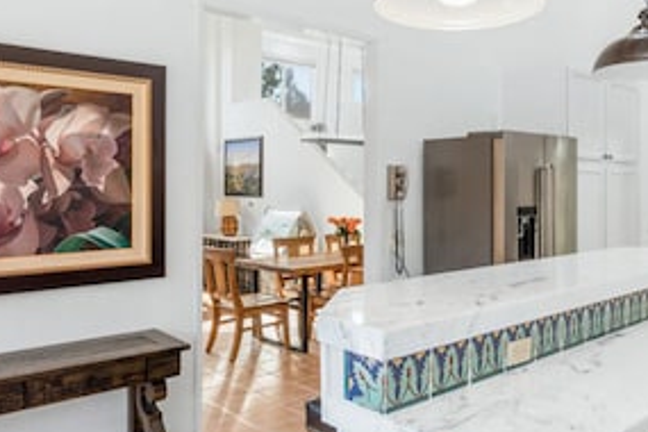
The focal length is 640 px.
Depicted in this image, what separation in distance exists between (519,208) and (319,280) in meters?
2.68

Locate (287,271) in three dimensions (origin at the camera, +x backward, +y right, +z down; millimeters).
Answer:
(-5272, -252, 441)

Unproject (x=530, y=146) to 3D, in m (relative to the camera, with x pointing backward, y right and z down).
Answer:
(-4.00, 1.37, -0.46)

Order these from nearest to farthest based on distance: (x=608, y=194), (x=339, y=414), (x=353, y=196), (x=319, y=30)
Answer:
(x=339, y=414)
(x=319, y=30)
(x=608, y=194)
(x=353, y=196)

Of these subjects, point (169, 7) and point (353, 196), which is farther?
point (353, 196)

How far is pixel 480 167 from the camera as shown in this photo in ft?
12.9

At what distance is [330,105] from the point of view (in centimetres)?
755

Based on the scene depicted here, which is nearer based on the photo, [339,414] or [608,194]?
[339,414]

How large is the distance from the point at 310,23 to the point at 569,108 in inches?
87.6

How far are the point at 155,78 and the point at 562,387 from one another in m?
2.42

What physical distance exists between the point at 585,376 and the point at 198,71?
8.06 ft

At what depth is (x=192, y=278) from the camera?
3476 millimetres

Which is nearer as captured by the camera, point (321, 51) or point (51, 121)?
point (51, 121)

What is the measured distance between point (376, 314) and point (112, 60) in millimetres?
2078

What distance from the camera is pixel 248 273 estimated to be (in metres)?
7.22

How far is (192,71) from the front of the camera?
3370mm

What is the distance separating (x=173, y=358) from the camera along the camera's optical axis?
3.07 metres

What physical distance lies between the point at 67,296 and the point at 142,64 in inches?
44.6

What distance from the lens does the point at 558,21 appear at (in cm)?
515

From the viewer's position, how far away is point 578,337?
2054 mm

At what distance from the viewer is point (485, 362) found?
176 cm

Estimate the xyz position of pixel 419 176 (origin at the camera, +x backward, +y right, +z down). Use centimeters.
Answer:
(-434, 68, -28)

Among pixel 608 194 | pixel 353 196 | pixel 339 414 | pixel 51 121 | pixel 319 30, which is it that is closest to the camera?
pixel 339 414
